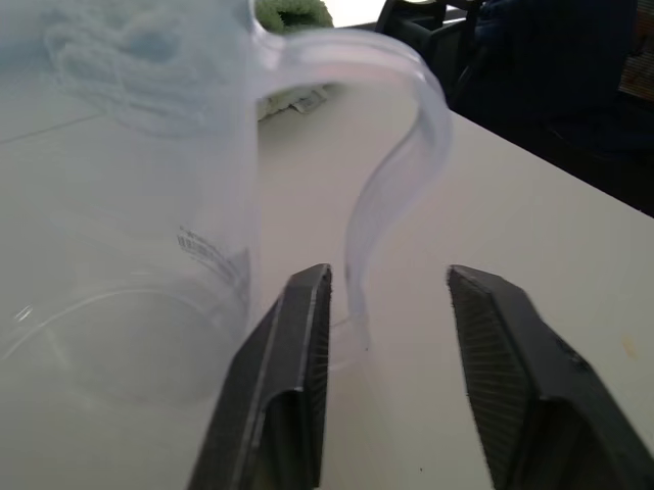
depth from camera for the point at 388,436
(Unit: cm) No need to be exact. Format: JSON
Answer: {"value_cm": 8}
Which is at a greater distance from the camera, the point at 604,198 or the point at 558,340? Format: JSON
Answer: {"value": "point at 604,198"}
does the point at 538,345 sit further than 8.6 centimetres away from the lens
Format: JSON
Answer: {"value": false}
